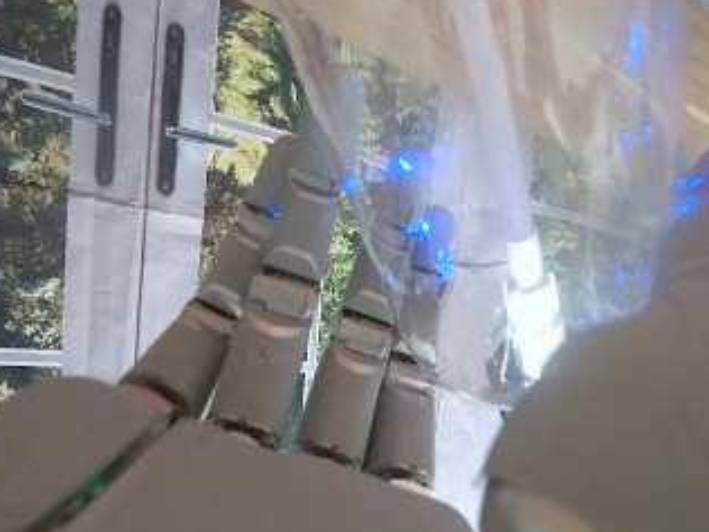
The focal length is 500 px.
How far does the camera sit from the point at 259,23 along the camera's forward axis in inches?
18.94

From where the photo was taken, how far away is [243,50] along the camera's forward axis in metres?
0.475

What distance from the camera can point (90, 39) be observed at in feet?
1.394

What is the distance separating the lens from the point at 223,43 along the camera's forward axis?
46.7cm

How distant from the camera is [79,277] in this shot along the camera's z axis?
42.4 centimetres

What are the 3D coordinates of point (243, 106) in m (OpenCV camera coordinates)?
(-0.099, -0.129, 0.476)

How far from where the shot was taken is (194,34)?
1.496ft

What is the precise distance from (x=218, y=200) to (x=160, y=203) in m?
0.049

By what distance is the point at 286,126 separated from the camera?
1.621ft

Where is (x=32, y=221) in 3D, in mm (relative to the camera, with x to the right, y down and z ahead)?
(-250, -30, 408)

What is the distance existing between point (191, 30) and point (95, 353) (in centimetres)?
26.4

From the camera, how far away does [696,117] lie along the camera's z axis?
0.507 meters

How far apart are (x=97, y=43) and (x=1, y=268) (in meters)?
0.178

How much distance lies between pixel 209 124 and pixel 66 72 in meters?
0.108

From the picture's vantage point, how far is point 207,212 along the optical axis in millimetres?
464

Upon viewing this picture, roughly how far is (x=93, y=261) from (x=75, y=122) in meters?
0.100

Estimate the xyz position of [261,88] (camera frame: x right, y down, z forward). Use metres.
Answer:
(-0.083, -0.145, 0.482)
